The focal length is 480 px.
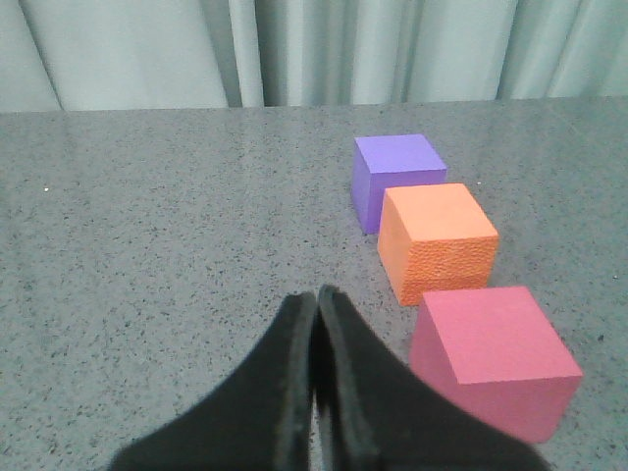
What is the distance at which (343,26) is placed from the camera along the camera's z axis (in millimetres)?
598

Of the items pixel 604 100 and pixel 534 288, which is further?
pixel 604 100

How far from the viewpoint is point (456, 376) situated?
0.721 ft

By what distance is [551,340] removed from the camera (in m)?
0.237

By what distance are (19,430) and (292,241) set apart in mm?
213

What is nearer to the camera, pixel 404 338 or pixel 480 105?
pixel 404 338

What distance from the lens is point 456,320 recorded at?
247 millimetres

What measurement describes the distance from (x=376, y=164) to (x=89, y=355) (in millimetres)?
237

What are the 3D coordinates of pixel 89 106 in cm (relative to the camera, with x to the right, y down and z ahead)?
(-27.4, -13.0, 59.0)

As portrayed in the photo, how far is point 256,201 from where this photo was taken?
434mm

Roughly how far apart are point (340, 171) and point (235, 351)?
234mm

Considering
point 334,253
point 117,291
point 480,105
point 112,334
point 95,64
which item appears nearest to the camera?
point 112,334

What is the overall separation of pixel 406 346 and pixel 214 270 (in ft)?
0.493

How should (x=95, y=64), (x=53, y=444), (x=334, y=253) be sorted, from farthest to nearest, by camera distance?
(x=95, y=64), (x=334, y=253), (x=53, y=444)

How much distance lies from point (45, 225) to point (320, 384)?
0.374 m

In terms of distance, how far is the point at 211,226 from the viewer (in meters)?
0.404

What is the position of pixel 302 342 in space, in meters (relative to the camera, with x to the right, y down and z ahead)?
(-0.002, 0.025, 0.093)

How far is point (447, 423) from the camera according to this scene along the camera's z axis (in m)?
0.066

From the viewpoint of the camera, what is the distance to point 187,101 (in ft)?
1.954

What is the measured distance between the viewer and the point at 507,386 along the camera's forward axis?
220mm

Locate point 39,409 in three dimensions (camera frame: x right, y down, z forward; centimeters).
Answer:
(-15.1, 10.8, 26.7)

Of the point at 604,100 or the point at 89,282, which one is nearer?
the point at 89,282

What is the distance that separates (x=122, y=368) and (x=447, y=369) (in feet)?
0.620
